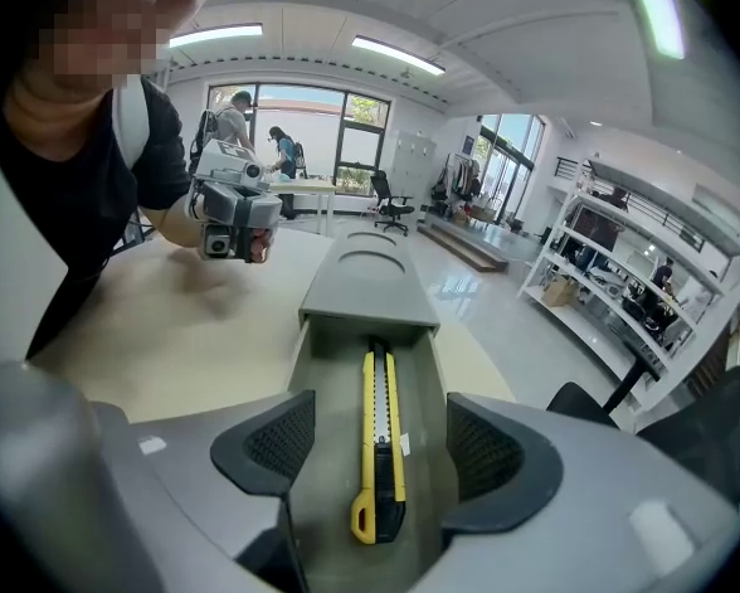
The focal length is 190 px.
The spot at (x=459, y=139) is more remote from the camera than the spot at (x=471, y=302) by 1.8 m.
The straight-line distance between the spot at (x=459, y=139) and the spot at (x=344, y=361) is 5.7 m.
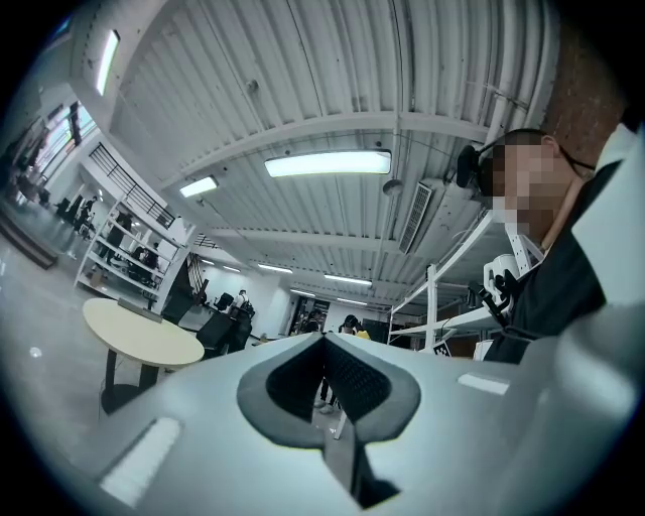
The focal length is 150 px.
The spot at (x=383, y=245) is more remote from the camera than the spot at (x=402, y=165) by 1.2 m.
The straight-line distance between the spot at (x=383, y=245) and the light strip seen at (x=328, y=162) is 1.8 m.
